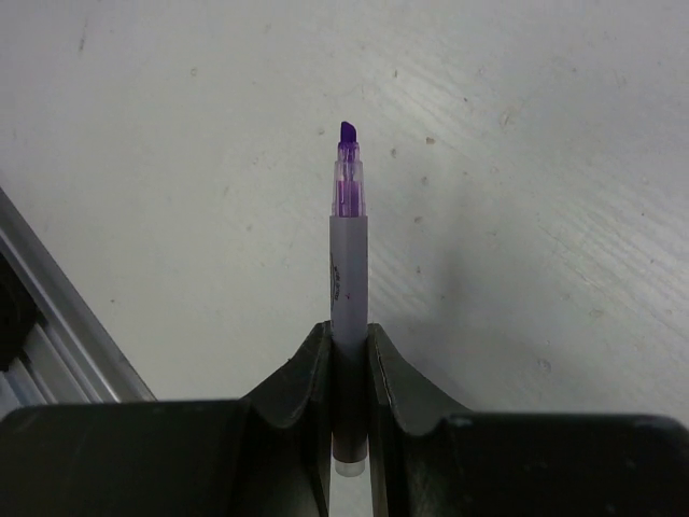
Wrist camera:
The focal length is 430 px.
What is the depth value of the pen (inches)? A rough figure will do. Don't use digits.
five inches
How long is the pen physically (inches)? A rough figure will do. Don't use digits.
four inches
